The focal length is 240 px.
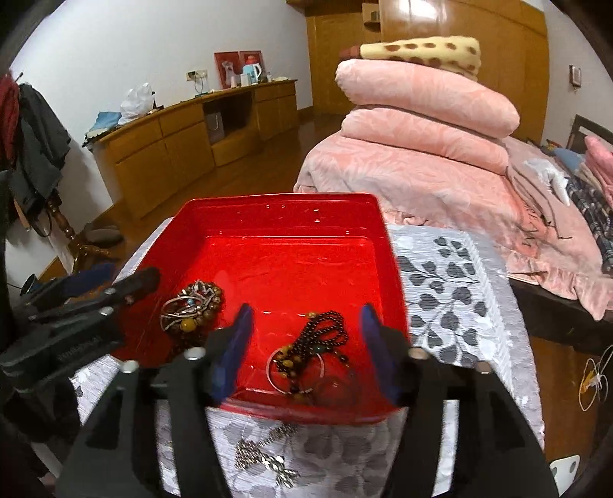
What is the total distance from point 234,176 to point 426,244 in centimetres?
163.9

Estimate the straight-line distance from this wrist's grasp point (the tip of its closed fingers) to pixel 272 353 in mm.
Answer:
97

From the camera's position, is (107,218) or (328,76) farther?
(328,76)

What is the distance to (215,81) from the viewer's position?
176.6 centimetres

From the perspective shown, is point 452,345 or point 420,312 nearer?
point 452,345

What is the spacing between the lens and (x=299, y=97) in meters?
3.06

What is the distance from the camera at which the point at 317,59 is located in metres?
2.83

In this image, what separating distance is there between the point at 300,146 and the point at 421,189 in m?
1.74

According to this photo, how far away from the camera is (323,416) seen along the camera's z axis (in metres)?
0.11

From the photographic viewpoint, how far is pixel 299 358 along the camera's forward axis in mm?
176

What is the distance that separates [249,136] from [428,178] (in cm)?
173.9

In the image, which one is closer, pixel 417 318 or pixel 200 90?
pixel 417 318

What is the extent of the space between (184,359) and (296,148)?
218.7 cm

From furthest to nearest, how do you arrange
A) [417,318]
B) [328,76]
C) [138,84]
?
1. [328,76]
2. [138,84]
3. [417,318]

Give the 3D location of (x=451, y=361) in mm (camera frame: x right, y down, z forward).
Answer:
(135, 103, 173)

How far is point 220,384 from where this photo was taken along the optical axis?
0.207 feet

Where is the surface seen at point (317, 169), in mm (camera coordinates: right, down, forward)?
(29, -245, 677)

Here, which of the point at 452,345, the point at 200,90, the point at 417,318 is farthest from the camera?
the point at 200,90

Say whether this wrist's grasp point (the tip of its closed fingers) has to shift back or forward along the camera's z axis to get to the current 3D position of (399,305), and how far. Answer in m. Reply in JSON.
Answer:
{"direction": "forward", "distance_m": 0.031}

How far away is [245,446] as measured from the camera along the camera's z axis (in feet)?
0.44

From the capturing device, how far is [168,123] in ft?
3.88

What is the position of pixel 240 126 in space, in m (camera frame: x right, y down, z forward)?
(-0.644, -1.208, 1.986)

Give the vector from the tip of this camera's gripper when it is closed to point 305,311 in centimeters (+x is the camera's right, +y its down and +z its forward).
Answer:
(-0.3, 2.5, 10.5)

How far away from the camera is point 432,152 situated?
0.66m

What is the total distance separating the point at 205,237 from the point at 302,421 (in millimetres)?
276

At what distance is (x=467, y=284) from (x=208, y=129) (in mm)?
1894

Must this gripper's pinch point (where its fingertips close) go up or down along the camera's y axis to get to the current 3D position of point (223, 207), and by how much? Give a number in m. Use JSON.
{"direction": "up", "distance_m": 0.094}
